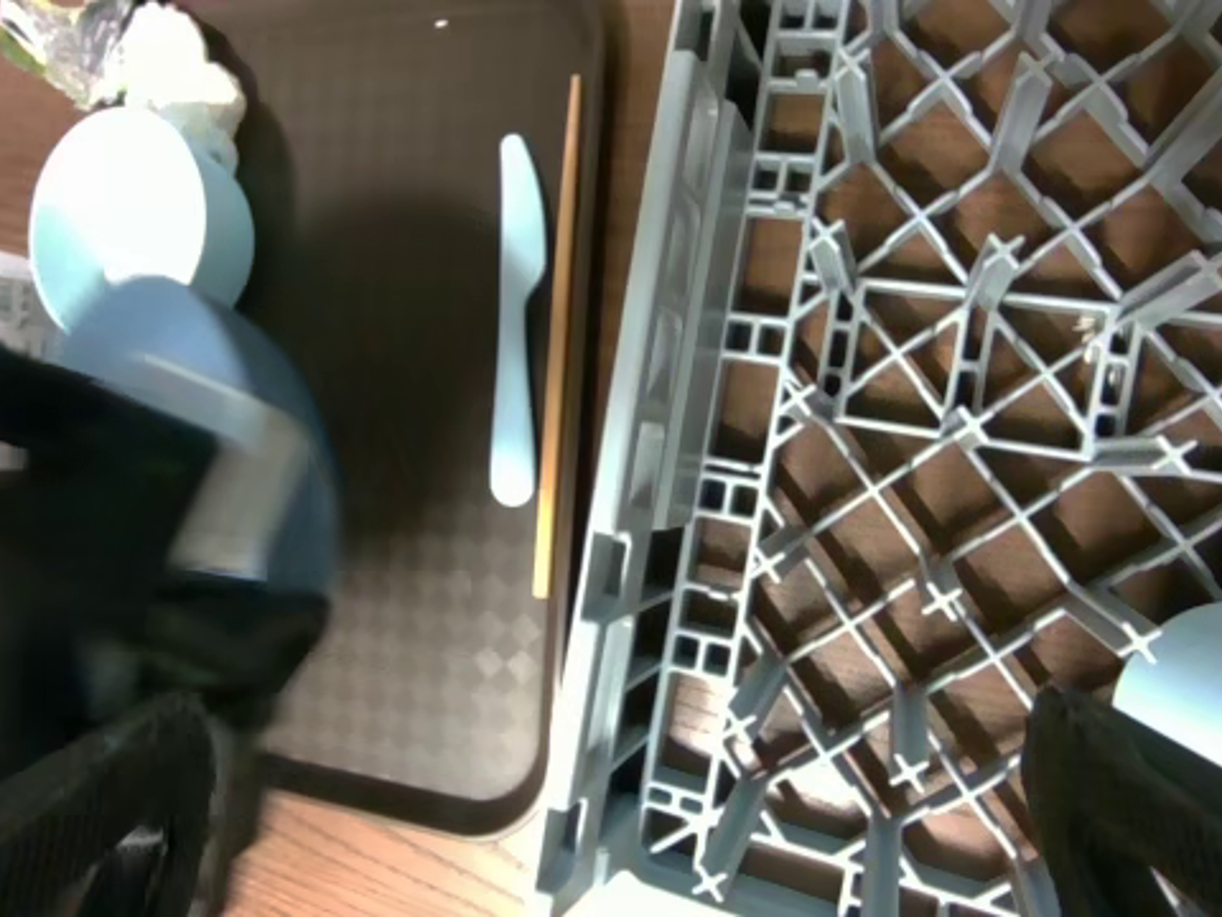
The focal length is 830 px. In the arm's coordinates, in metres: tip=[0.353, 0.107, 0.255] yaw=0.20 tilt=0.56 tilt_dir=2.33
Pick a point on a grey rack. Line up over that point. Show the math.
Grey rack: pixel (665, 816)
Where the gripper would land: (824, 564)
Gap right in the image ≈ -0.067 m
Gap up in the image ≈ -0.111 m
Image right, in the arm's axes = (cos(yaw), sin(yaw)) = (cos(0.20), sin(0.20)) = (0.980, 0.199)
Image up, in the arm's axes = (-sin(yaw), cos(yaw)) = (-0.199, 0.980)
Move = gap right × image right + gap up × image up = -0.067 × (0.980, 0.199) + (-0.111) × (-0.199, 0.980) = (-0.044, -0.122) m
New position = tip + move = (0.353, 0.107) + (-0.044, -0.122) = (0.309, -0.015) m
Distance to move = √((-0.044)² + (-0.122)²) = 0.130 m
Lined up before moving (within 0.02 m)? 0.130 ≥ 0.02, so no
